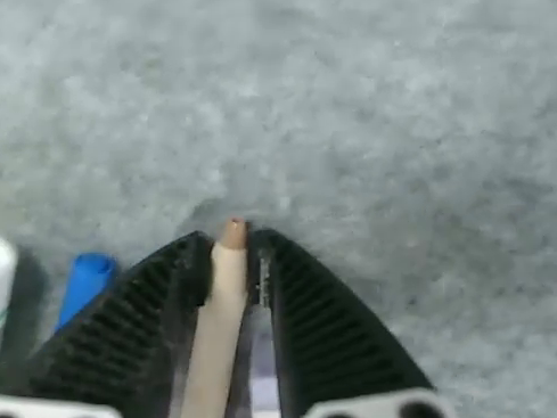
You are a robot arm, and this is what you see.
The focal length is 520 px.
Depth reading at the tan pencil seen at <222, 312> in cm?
About 11.6 centimetres
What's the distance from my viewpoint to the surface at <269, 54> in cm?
About 10.3 centimetres
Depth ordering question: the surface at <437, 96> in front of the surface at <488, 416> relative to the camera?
Yes
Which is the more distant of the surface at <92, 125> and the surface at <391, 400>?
The surface at <92, 125>
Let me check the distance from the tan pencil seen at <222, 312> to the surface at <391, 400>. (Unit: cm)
About 4.6 centimetres
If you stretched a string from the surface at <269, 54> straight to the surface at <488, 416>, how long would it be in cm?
About 10.8 centimetres
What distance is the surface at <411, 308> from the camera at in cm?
About 12.7 centimetres
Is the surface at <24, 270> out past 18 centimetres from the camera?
No
